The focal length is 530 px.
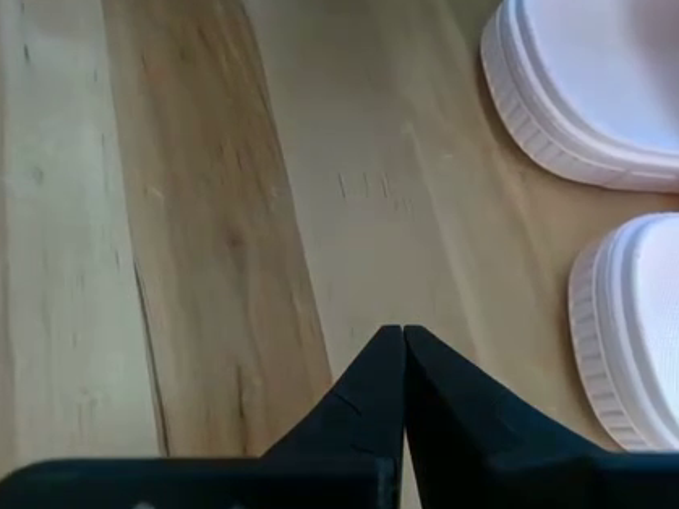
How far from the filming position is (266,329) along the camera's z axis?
0.132 m

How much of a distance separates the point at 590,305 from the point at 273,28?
0.129 m

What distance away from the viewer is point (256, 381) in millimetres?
128

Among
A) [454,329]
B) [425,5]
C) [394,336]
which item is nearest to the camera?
[394,336]

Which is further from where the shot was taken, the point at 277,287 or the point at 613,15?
the point at 613,15

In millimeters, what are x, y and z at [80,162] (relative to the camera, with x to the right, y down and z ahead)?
(-65, -23, 133)

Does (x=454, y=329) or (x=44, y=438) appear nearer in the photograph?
(x=44, y=438)

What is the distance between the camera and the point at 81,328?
0.121m

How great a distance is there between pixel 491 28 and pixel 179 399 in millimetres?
156

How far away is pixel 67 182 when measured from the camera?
131 mm

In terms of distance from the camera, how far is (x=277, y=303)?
0.135 meters

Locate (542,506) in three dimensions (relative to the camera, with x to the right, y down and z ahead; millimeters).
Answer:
(17, 22, 44)

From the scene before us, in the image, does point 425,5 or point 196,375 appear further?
point 425,5

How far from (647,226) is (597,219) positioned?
0.060ft

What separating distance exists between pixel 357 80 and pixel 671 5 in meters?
0.144

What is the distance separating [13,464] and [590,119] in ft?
0.591

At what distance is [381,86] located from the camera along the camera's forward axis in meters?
0.169

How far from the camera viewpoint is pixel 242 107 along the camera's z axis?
0.498 feet

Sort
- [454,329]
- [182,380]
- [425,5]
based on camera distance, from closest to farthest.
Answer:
[182,380], [454,329], [425,5]

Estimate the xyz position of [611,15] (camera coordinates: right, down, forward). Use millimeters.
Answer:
(102, -90, 192)

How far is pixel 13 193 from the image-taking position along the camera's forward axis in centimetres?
12.7

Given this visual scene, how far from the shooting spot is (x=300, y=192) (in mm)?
148

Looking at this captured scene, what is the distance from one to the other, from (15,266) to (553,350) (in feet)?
0.474
